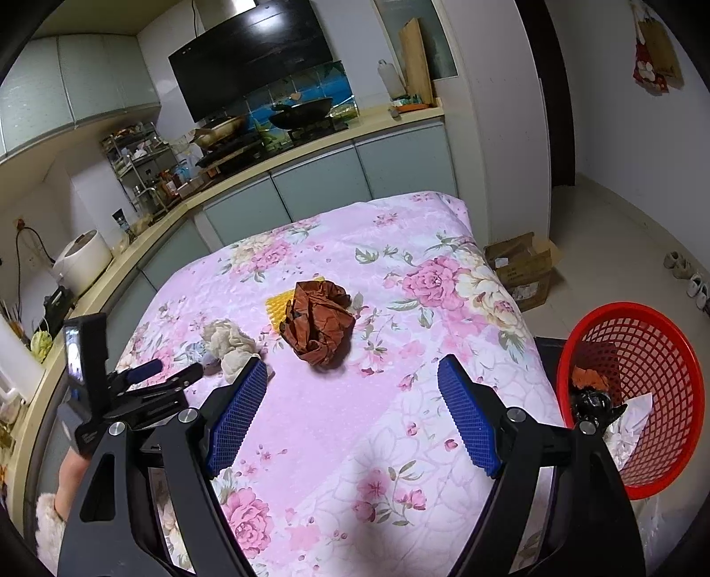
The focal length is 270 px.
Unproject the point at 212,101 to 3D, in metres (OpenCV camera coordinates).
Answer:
(-0.779, -1.054, 1.096)

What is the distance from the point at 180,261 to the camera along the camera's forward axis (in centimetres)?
96.7

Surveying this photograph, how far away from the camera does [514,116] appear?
2.117 feet

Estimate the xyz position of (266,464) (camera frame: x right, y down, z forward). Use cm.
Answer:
(-7.4, 14.8, 19.0)

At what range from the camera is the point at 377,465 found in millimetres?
166

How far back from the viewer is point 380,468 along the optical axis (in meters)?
0.163

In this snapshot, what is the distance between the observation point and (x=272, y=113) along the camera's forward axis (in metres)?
1.287

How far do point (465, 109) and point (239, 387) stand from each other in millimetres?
964

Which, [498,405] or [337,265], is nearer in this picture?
[498,405]

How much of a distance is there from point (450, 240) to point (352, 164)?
2.663 feet

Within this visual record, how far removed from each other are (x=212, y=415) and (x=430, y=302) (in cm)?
22.9

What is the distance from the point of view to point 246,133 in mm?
1171

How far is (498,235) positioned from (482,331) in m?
0.899

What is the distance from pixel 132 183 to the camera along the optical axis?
1.035 meters

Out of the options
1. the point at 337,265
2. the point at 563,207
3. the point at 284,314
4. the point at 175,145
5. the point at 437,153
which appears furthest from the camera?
the point at 563,207

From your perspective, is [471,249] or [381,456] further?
[471,249]

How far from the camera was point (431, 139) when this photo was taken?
3.113 ft
